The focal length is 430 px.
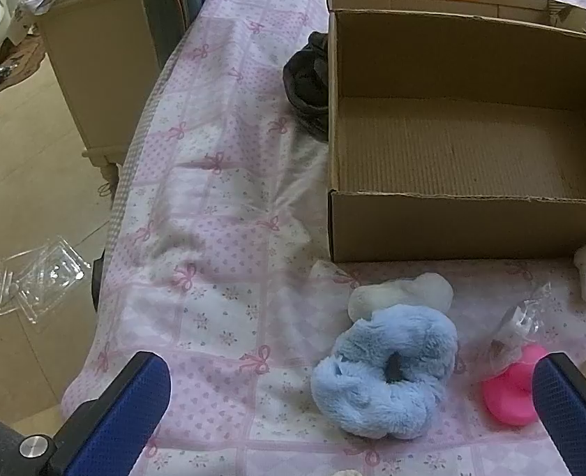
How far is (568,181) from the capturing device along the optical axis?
13.62 inches

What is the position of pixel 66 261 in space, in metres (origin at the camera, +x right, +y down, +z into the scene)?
(-0.604, 0.064, 1.028)

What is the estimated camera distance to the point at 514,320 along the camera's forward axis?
226 mm

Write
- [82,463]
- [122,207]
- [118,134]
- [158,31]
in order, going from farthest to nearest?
1. [118,134]
2. [158,31]
3. [122,207]
4. [82,463]

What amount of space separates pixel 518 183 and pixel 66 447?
1.261ft

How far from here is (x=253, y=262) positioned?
1.052ft

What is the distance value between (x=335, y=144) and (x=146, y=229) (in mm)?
214

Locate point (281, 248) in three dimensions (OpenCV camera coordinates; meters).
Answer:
(-0.009, 0.008, 0.323)

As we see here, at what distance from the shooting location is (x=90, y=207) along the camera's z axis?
3.738ft

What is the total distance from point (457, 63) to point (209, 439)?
1.207 feet

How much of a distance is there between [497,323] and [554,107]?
10.66 inches

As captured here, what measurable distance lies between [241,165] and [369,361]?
234 millimetres

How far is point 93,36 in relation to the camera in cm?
78.8

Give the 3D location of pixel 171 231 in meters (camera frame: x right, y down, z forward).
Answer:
(-0.102, -0.005, 0.353)

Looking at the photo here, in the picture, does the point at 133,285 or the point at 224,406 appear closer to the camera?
the point at 224,406

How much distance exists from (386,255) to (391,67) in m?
0.183

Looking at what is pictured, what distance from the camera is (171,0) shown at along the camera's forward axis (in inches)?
21.10

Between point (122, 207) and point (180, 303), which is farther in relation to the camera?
point (122, 207)

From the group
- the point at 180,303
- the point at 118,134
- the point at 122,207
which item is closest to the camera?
the point at 180,303

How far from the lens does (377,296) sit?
0.252 m

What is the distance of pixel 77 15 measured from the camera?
74.8cm

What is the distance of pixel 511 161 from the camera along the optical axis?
0.361 m

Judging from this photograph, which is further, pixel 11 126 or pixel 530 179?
pixel 11 126
